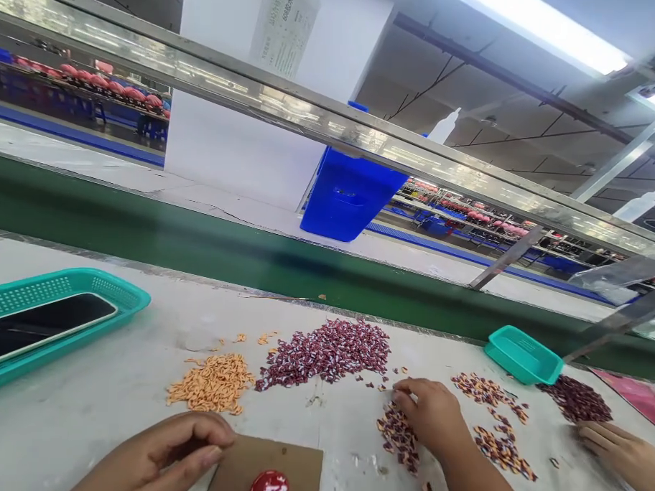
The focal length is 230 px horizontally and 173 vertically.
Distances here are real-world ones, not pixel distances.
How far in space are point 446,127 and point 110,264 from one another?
0.732m

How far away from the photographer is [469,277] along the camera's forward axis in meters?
1.167

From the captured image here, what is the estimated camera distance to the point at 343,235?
3.316ft

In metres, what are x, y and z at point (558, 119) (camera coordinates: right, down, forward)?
(4.898, -3.530, 4.614)

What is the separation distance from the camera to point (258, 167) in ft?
3.457

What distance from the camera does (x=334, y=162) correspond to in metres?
0.836

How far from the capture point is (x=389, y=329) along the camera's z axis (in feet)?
1.809

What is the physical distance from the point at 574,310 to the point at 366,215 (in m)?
1.600

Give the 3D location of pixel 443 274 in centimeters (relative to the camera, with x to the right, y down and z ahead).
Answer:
(56.7, 18.7, 109.5)

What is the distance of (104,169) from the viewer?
0.889 metres

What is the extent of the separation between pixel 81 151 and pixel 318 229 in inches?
44.00

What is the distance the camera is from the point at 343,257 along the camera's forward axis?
0.873 metres

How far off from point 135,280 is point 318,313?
1.244ft

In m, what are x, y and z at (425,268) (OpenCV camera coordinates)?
(0.479, 0.146, 1.092)

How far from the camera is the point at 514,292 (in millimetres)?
1242

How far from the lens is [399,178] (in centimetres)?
86.9
